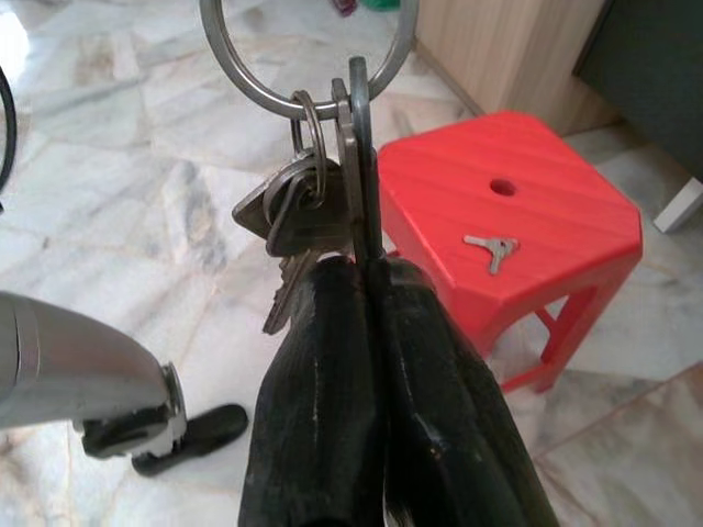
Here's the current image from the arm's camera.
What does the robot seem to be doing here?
Handling a bunch of keys
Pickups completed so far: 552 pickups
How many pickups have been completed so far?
552 pickups
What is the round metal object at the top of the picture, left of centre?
A large metal ring
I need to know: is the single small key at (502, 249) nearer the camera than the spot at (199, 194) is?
yes
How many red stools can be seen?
One
